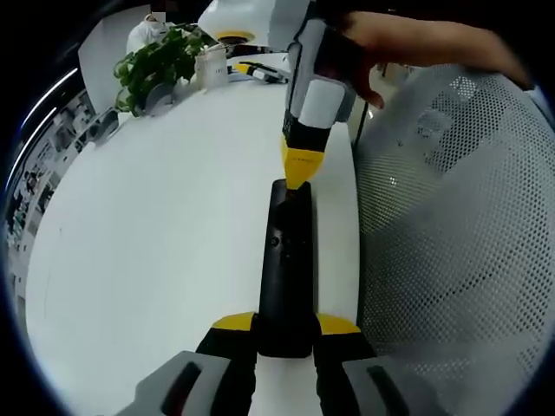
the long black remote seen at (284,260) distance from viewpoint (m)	0.117
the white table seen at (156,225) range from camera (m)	0.162
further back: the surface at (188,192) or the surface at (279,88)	surface at (279,88)
